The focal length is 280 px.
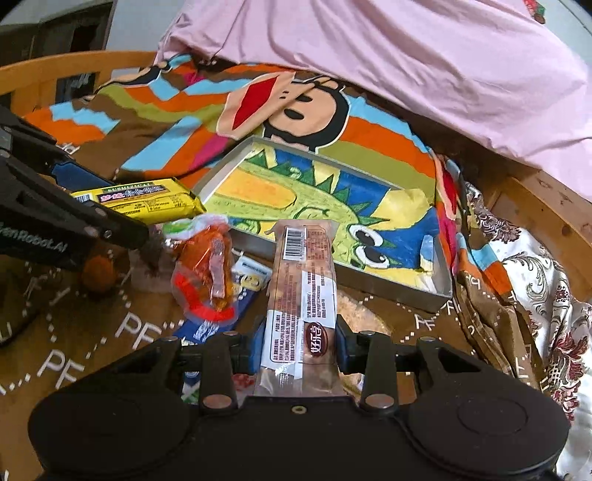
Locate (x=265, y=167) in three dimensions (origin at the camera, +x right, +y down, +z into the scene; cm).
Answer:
(-5.9, -15.0, 45.7)

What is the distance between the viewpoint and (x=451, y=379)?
0.196 ft

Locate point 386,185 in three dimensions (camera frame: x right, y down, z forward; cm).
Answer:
(15.7, -12.6, 47.4)

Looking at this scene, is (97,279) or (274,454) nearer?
(274,454)

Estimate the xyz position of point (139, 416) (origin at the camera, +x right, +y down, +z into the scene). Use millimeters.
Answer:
(-34, 34, 45)

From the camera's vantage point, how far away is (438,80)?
521mm

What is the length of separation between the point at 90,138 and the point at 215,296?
0.301m

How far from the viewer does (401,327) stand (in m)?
0.272

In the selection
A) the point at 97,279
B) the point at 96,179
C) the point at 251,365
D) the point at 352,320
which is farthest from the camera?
the point at 352,320

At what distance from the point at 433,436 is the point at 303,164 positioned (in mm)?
480

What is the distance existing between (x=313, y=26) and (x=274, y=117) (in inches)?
15.78

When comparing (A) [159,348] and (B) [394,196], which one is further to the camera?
(B) [394,196]

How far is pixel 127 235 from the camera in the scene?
13.1cm

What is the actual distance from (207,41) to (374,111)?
21.05 inches

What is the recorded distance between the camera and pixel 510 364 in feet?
0.702

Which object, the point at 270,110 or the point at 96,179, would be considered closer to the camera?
the point at 96,179

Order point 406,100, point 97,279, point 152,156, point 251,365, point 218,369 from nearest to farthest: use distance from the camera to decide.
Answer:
point 218,369
point 251,365
point 97,279
point 152,156
point 406,100

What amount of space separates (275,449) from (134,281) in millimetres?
217

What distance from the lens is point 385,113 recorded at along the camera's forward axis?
594mm

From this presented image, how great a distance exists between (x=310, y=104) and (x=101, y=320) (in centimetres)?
56.7

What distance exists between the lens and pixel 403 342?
0.254 meters

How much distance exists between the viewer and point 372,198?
0.473 metres

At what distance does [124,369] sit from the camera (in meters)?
0.065
